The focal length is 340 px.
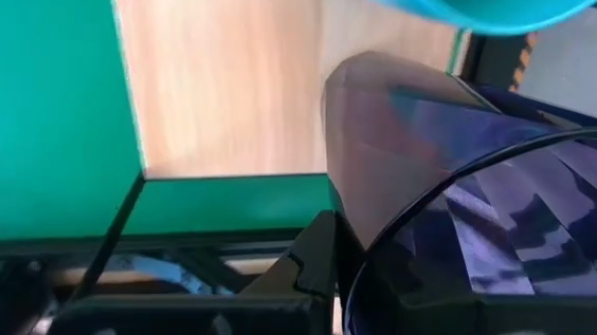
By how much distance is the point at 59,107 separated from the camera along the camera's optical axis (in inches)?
9.35

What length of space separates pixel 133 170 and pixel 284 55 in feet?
0.496

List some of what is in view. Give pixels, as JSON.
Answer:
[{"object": "dark purple cup", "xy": [473, 226]}]

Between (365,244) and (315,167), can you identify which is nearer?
(365,244)

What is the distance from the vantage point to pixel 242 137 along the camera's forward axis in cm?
22.1

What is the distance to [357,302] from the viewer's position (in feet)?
0.264

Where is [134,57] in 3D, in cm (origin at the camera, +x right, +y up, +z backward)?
(-9.0, 6.1, -18.9)

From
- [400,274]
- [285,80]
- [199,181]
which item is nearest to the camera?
[400,274]

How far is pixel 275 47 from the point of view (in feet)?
0.653

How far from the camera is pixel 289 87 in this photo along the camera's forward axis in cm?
21.1

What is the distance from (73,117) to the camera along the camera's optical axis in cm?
24.2

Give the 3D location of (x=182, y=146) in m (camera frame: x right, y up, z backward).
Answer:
(-0.073, 0.013, -0.217)

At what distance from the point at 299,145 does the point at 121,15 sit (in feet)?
0.408

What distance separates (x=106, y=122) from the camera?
0.808 ft

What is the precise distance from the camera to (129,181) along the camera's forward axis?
0.270 m

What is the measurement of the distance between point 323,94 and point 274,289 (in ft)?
0.559

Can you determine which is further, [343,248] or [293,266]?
[343,248]

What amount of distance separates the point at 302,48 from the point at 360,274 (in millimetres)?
157
